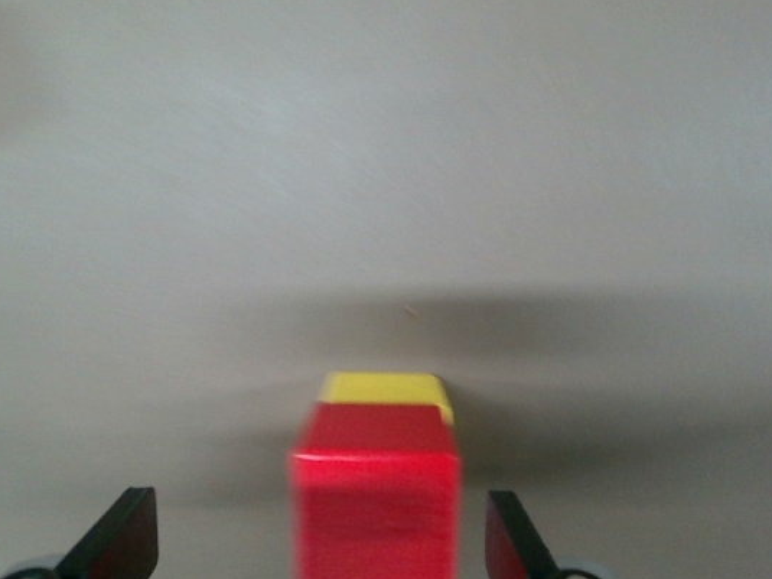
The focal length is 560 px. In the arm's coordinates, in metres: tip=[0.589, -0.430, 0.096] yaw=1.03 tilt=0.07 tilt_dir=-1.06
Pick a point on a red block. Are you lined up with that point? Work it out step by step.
Red block: at (377, 514)
Spot straight below the gripper: (326, 482)
Error right in the picture: about 0.016 m
Error up in the picture: about -0.010 m
Picture right, in the arm's axes = (cos(yaw), sin(yaw)) = (cos(1.03), sin(1.03)) = (0.515, 0.857)
Picture up, in the arm's axes = (-sin(yaw), cos(yaw)) = (-0.857, 0.515)
Move = error right * picture right + error up * picture up = 0.016 * (0.515, 0.857) + (-0.010) * (-0.857, 0.515) = (0.017, 0.009) m
Target = tip + move = (0.589, -0.430) + (0.017, 0.009) = (0.606, -0.421) m
Distance to move = sqrt(0.017^2 + 0.009^2) = 0.019 m
Lined up (within 0.02 m)? 0.019 < 0.02, so yes
